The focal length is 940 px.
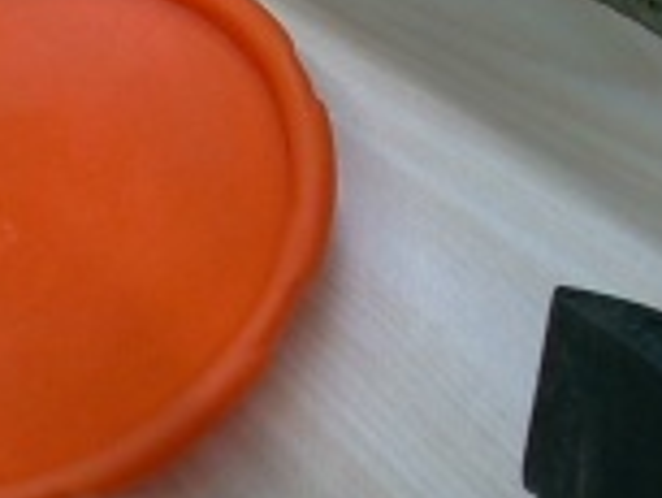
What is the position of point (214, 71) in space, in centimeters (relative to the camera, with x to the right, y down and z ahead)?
(-2.7, -4.0, 21.3)

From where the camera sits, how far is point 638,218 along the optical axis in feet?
0.67

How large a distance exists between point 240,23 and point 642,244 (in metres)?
0.09

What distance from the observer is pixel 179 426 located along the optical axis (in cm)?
16.6

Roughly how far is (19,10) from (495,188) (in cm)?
12.1

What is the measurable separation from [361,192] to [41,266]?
0.07 meters

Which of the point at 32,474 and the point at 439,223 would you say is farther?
the point at 439,223

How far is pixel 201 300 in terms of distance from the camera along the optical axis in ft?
0.62

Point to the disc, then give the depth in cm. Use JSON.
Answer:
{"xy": [23, 210], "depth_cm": 20.4}

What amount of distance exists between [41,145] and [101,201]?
23 mm

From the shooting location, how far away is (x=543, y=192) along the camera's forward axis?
0.21 meters

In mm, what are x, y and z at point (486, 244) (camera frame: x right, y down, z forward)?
(30, -1, 203)

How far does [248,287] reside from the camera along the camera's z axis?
186mm

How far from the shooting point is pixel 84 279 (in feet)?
0.64

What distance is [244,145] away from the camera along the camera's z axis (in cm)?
20.3

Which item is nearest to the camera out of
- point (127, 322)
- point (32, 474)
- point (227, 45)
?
point (32, 474)

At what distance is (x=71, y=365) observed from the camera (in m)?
0.18

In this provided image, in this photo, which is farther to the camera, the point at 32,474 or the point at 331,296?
the point at 331,296
